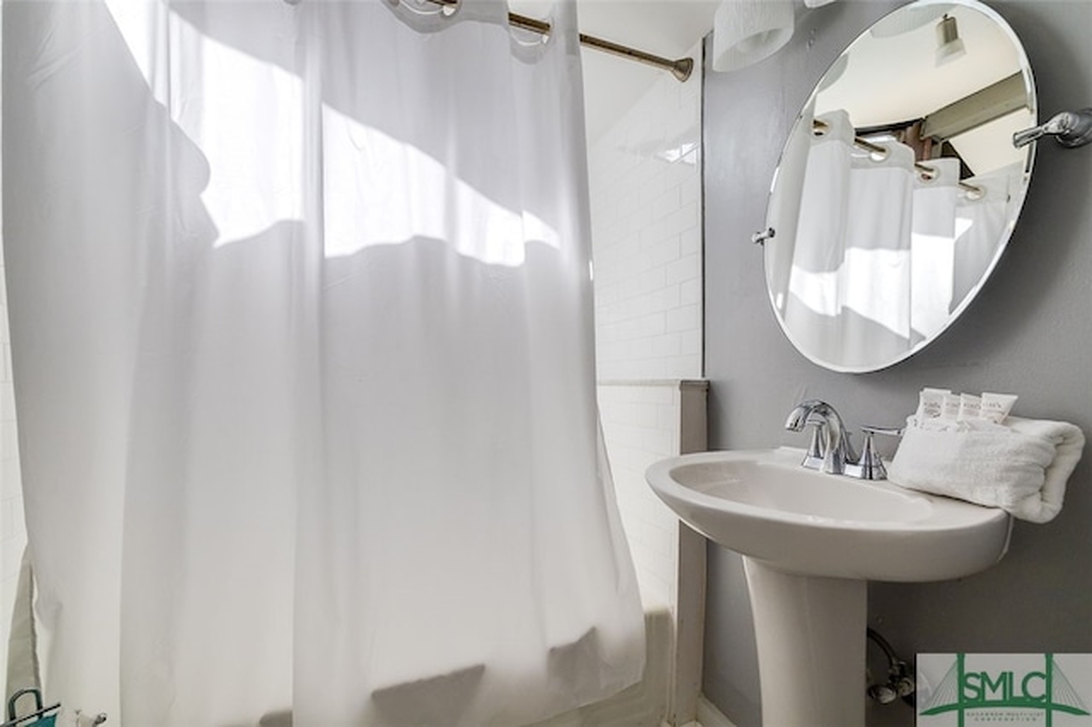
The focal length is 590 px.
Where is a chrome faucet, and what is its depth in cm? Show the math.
Pixel: (836, 442)
Edges: (790, 413), (886, 475)
Apparent span = √((886 - 790)² + (475 - 413)²) = 114 px
Physical span ≈ 18.9 cm
Distance from the camera = focal length · physical span / apparent span = 590 · 18.9 / 114 = 97.8 cm
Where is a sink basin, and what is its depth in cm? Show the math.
Pixel: (828, 519)
Edges: (647, 478), (1002, 553)
Apparent span = √((1002 - 647)² + (553 - 478)²) = 363 px
Physical span ≈ 46.4 cm
Distance from the camera = focal length · physical span / apparent span = 590 · 46.4 / 363 = 75.4 cm
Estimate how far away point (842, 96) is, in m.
1.065
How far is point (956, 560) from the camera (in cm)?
68.8
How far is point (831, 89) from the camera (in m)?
1.083
